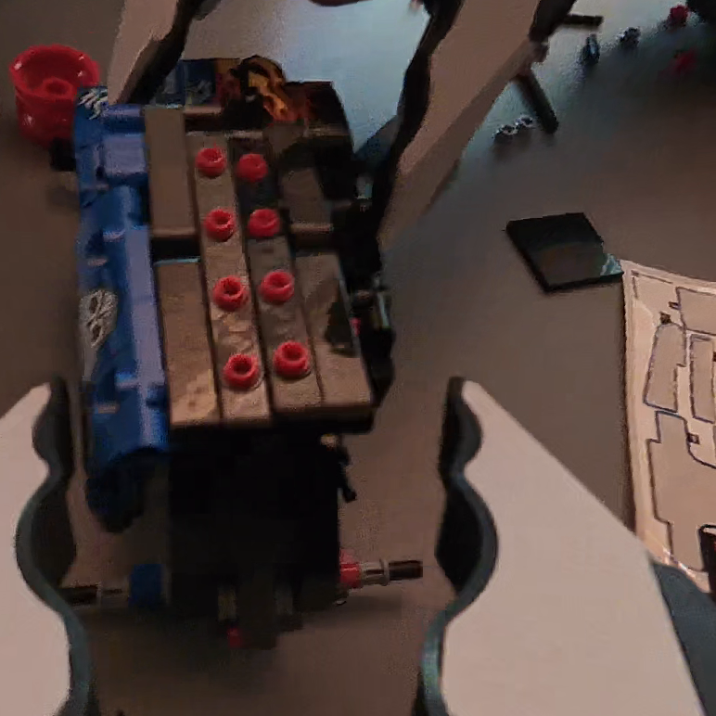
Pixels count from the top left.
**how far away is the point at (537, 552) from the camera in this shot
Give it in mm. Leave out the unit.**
92

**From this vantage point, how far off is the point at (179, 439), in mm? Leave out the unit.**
115

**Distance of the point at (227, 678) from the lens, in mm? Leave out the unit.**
170

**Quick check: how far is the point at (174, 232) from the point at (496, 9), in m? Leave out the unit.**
0.104

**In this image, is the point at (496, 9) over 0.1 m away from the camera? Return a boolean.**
true

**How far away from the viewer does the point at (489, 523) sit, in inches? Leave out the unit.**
3.8

